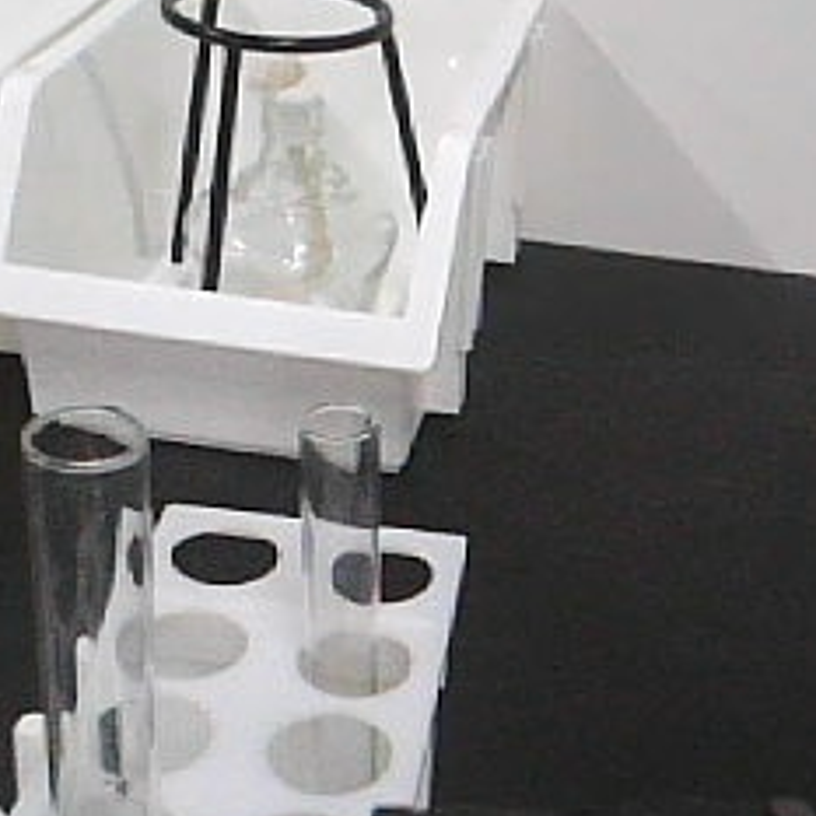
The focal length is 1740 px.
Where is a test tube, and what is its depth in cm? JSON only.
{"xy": [85, 457], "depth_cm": 26.8}
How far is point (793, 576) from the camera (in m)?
0.569
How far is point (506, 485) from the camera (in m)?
0.600
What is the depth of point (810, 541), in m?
0.588
